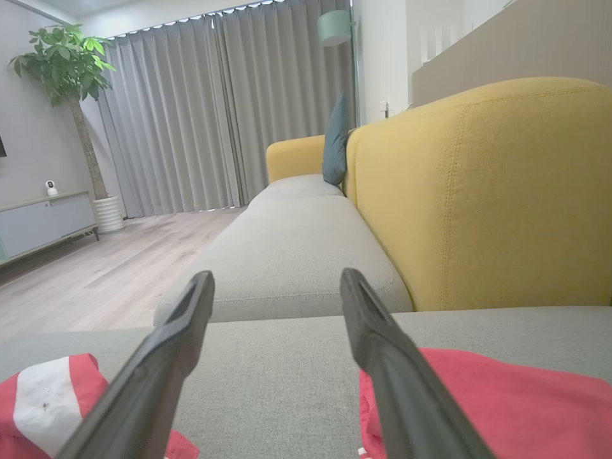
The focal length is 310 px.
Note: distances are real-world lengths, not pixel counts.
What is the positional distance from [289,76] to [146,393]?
12.756 feet

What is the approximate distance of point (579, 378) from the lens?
0.262 metres

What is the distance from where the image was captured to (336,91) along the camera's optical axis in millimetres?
3575

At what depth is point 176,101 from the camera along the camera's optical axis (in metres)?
3.613

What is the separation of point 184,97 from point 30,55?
1449 millimetres

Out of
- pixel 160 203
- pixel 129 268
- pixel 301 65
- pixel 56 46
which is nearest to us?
pixel 129 268

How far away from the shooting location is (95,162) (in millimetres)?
3137

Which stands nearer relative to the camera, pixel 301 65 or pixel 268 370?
pixel 268 370

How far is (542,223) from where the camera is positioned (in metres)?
0.510

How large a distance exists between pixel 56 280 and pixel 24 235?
554mm

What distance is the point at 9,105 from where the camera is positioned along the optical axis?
94.30 inches

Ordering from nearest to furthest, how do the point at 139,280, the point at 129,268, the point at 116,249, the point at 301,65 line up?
the point at 139,280 → the point at 129,268 → the point at 116,249 → the point at 301,65

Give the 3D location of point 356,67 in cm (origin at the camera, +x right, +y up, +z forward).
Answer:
(51.3, 166.5, 343.3)

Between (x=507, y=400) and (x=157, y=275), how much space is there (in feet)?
6.087

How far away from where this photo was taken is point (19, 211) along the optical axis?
2.055 m

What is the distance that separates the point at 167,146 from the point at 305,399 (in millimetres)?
4010

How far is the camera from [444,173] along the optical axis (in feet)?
1.750

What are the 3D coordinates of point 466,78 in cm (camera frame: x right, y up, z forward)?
(52.4, 49.4, 111.2)

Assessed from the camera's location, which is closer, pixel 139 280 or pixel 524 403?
pixel 524 403

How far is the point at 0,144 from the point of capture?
220.7 centimetres

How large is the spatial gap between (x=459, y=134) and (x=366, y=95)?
269.6cm

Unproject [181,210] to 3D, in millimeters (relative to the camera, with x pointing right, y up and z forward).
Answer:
(-1600, 245, 3922)
